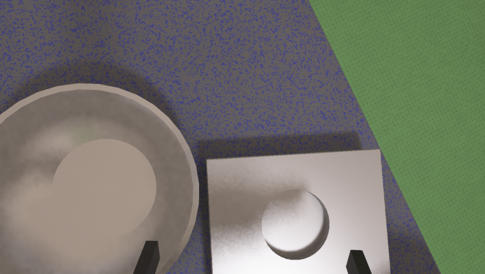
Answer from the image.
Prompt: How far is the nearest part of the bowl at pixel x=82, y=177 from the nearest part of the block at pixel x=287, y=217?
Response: about 8 mm

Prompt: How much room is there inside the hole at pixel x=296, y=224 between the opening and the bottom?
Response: about 7 mm

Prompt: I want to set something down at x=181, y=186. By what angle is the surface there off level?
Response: about 55°

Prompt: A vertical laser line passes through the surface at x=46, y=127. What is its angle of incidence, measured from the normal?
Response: about 55°

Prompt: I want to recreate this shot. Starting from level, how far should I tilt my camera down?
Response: about 82°

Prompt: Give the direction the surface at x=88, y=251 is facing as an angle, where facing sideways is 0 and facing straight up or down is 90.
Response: about 56°

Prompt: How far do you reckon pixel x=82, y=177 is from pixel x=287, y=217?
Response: about 120 mm

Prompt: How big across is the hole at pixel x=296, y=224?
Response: about 39 mm

